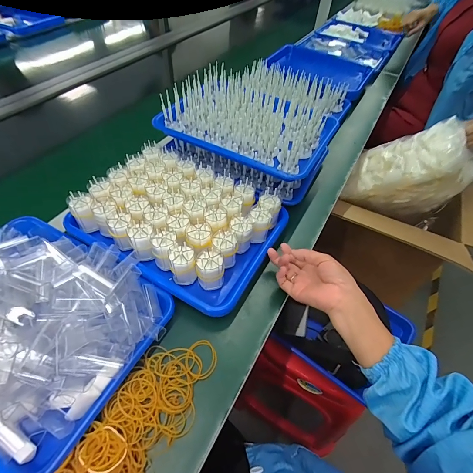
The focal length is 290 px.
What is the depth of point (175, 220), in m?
0.47
